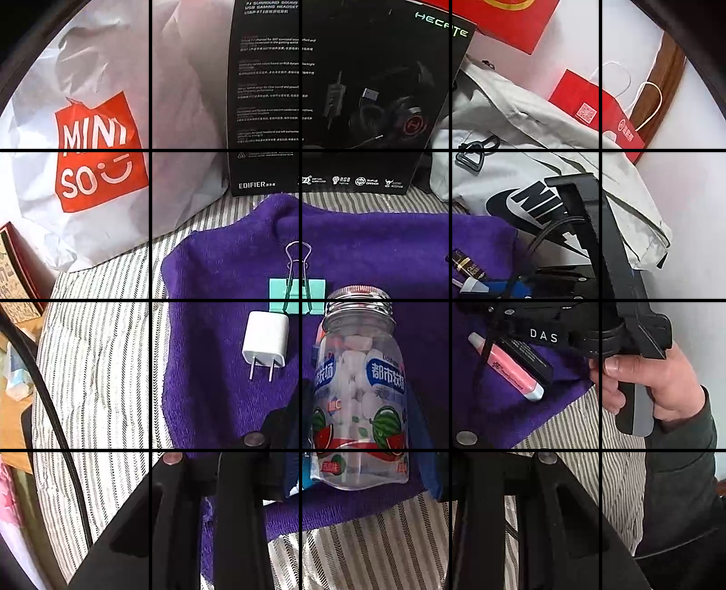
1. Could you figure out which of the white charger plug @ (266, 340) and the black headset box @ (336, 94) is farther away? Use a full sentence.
Of the white charger plug @ (266, 340) and the black headset box @ (336, 94), the more remote from the camera is the black headset box.
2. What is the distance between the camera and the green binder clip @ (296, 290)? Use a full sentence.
The green binder clip @ (296, 290) is at a depth of 0.20 m.
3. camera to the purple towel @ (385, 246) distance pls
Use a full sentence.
Measured from the camera, the purple towel @ (385, 246) is 0.25 m away.
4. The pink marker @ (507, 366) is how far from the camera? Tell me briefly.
The pink marker @ (507, 366) sits 0.21 m from the camera.
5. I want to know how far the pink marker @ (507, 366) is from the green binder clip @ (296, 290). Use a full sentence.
Going straight from the pink marker @ (507, 366) to the green binder clip @ (296, 290) covers 0.18 m.
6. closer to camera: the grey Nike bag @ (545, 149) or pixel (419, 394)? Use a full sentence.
Of the grey Nike bag @ (545, 149) and pixel (419, 394), nearest the camera position is pixel (419, 394).
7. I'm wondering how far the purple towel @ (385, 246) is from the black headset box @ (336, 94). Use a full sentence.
The real-world distance between the black headset box @ (336, 94) and the purple towel @ (385, 246) is approximately 0.15 m.
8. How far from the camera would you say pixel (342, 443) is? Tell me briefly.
The camera sees pixel (342, 443) at a depth of 0.08 m.
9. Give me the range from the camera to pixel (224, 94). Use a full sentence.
From the viewpoint of this photo, pixel (224, 94) is 0.16 m away.
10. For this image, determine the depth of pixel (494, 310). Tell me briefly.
The distance between the lens and pixel (494, 310) is 0.20 m.
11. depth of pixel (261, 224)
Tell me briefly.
Pixel (261, 224) sits 0.20 m from the camera.
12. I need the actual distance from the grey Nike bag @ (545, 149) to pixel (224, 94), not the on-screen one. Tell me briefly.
The grey Nike bag @ (545, 149) and pixel (224, 94) are 0.34 m apart.
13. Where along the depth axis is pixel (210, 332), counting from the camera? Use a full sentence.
From where the picture was taken, pixel (210, 332) is about 0.18 m away.
